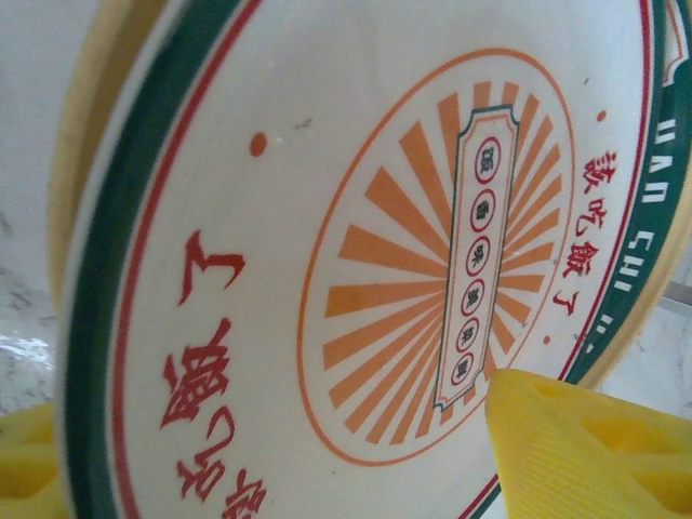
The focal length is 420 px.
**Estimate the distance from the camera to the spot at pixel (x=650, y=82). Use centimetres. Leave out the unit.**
13.3

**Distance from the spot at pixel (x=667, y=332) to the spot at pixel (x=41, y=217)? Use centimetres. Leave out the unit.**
32.1

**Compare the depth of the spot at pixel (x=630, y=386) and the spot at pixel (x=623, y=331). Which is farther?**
spot at pixel (x=630, y=386)

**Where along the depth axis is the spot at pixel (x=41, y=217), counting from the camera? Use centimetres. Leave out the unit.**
9.6

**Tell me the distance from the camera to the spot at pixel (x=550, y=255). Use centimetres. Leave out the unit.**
14.7

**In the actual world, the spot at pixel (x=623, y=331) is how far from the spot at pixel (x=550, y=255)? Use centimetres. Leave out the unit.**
4.9

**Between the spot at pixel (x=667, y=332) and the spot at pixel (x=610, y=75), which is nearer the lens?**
spot at pixel (x=610, y=75)

